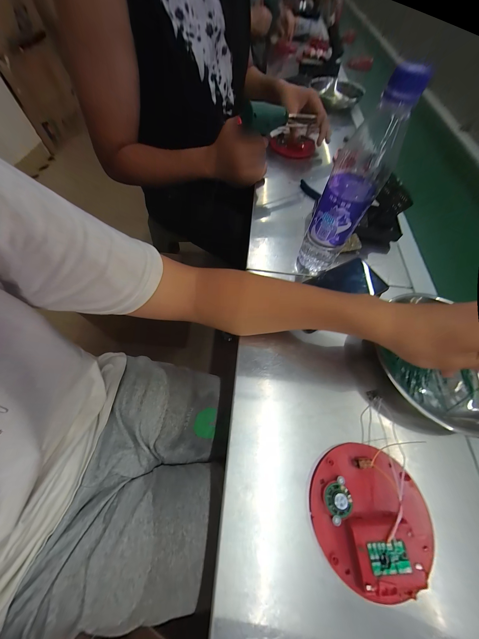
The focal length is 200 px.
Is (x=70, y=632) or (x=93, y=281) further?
(x=70, y=632)

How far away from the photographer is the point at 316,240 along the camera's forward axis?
1.026ft

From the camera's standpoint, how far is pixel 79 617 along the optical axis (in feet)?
0.778

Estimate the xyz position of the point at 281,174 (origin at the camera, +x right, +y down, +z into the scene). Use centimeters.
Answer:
(11.4, -39.4, 55.3)

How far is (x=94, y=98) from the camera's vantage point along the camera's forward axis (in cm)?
52.5

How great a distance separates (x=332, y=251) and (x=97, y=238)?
329mm

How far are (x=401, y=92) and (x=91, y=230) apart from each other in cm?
31.4

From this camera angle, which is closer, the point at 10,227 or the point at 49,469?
the point at 10,227

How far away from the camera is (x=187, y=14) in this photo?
1.277 ft

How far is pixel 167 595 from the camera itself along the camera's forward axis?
24.3 centimetres

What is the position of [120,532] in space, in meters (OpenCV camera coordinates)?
(-0.158, 0.282, 0.270)

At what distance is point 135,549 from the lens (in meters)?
0.260

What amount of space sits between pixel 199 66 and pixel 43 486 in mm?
781

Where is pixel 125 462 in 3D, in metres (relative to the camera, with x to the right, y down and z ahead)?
(-0.181, 0.228, 0.324)

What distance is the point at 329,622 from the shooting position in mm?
549

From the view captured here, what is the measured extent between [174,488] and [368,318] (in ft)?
1.217

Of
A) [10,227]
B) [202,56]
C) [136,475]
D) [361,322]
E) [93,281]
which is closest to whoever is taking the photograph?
[10,227]

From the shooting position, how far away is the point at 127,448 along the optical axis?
327 millimetres

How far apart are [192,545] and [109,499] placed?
13.7 cm

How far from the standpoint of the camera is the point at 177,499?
302 mm

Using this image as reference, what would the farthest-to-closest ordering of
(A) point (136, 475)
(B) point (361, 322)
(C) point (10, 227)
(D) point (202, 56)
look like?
(D) point (202, 56)
(A) point (136, 475)
(B) point (361, 322)
(C) point (10, 227)

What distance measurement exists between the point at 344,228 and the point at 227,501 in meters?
0.364

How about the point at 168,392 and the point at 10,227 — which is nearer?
the point at 10,227
